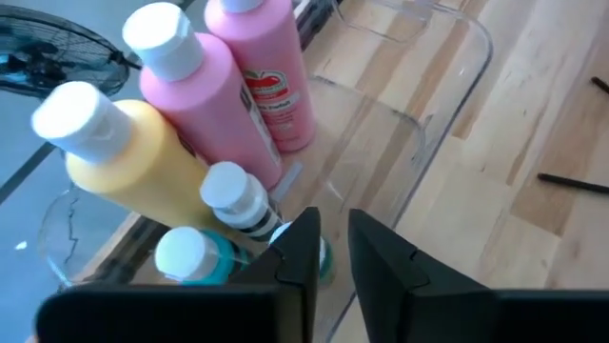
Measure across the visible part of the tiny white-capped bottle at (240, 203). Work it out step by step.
True span ≈ 3.3 cm
Edges: (226, 224), (257, 179)
Span in pixels = sqrt((257 - 226)^2 + (224 - 179)^2) = 55 px
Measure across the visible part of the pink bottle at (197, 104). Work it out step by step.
True span ≈ 4.4 cm
Edges: (175, 126), (236, 67)
Span in pixels = sqrt((236 - 175)^2 + (126 - 67)^2) = 85 px
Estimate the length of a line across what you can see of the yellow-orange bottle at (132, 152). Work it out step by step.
True span ≈ 4.8 cm
Edges: (112, 200), (152, 106)
Span in pixels = sqrt((152 - 112)^2 + (200 - 106)^2) = 102 px
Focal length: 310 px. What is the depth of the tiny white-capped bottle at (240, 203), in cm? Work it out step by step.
Distance from the camera = focal length * true span / span in pixels = 310 * 3.3 / 55 = 18.6 cm
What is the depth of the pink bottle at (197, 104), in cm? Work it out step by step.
Distance from the camera = focal length * true span / span in pixels = 310 * 4.4 / 85 = 16.0 cm
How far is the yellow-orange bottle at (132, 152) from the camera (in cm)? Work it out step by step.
Distance from the camera = focal length * true span / span in pixels = 310 * 4.8 / 102 = 14.6 cm
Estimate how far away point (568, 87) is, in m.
0.28
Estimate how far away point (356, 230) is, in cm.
8.8
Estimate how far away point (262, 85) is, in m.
0.20
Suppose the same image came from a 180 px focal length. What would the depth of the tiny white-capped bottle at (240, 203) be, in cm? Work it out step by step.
Distance from the camera = focal length * true span / span in pixels = 180 * 3.3 / 55 = 10.8 cm
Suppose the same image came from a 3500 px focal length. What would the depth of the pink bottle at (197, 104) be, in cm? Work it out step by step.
Distance from the camera = focal length * true span / span in pixels = 3500 * 4.4 / 85 = 181.2 cm
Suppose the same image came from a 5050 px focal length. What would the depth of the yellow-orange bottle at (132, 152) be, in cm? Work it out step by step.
Distance from the camera = focal length * true span / span in pixels = 5050 * 4.8 / 102 = 237.6 cm
